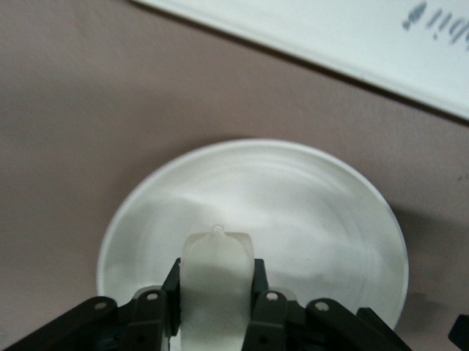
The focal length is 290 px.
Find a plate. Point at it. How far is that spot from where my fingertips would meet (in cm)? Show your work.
Where the fingertips would meet: at (218, 285), depth ≈ 16.4 cm
Plate: at (323, 229), depth ≈ 19.1 cm
Forward = object depth − fingertip depth = 19.1 − 16.4 = 2.7 cm
Right of the fingertips ≈ 6.9 cm
Down from the fingertips ≈ -2.8 cm
Straight-line distance = √(forward² + right² + down²) = √(2.7² + 6.9² + (-2.8)²) = 7.9 cm
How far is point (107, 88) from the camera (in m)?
0.169
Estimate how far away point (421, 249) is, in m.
0.203
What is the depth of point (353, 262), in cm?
19.7
